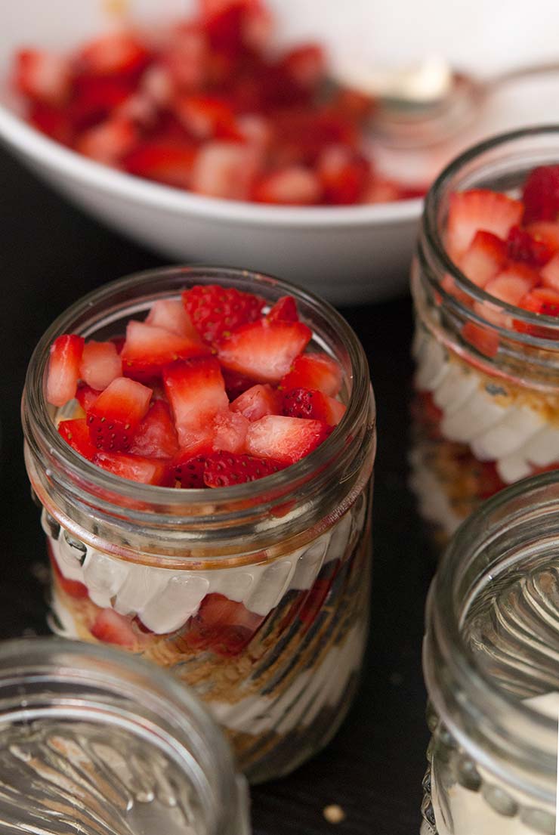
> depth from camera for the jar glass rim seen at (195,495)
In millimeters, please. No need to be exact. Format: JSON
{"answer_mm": 302}
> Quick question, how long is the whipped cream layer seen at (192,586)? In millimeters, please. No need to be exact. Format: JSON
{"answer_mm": 58}
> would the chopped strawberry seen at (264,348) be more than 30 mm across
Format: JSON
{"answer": false}
